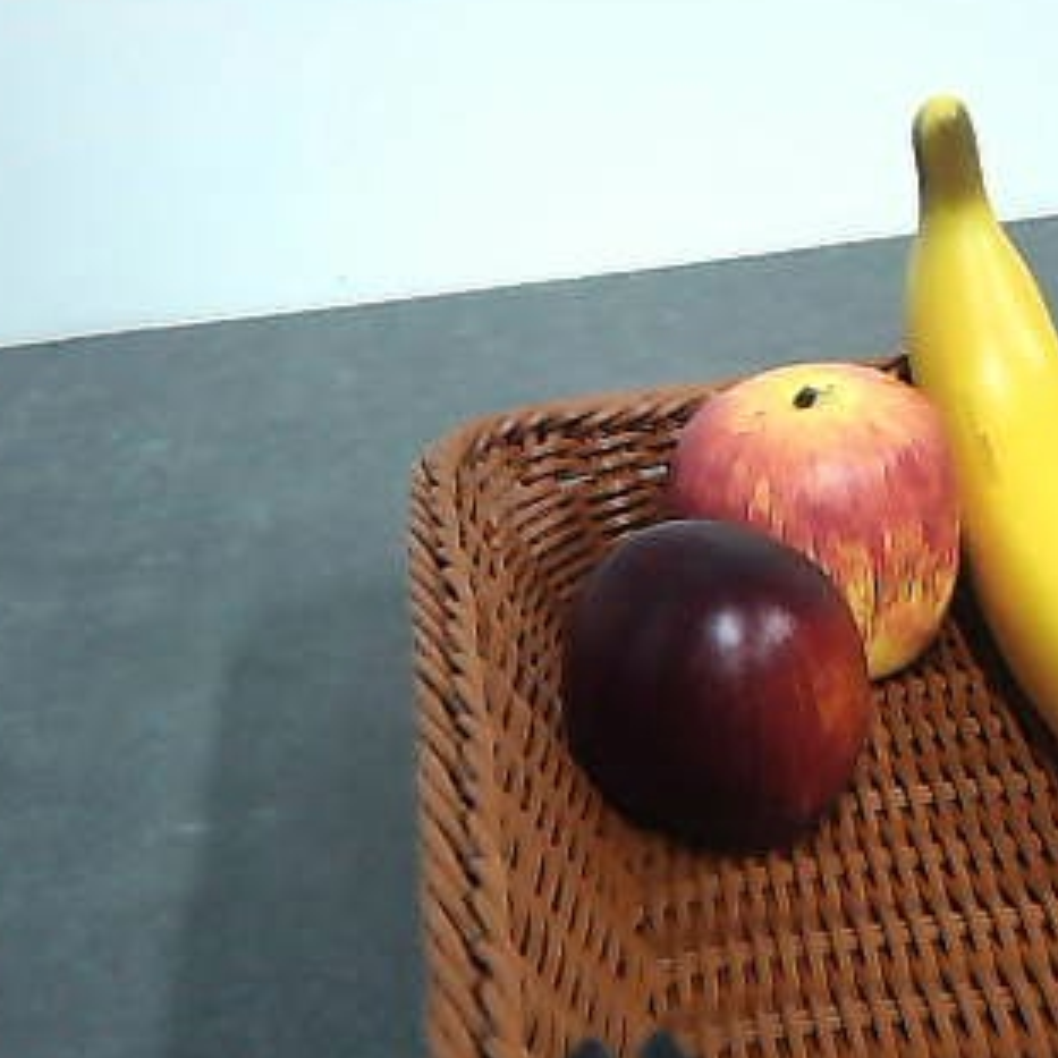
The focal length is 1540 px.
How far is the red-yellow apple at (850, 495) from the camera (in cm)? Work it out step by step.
Physical size: about 6.9 cm
Edge pixels: (727, 389), (954, 584)
Apparent size = sqrt((954 - 727)^2 + (584 - 389)^2) = 299 px
Depth = focal length * physical size / apparent size = 1540 * 6.9 / 299 = 35.5 cm
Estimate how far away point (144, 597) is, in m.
0.47
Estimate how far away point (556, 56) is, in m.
0.66
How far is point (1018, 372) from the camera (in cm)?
36.2
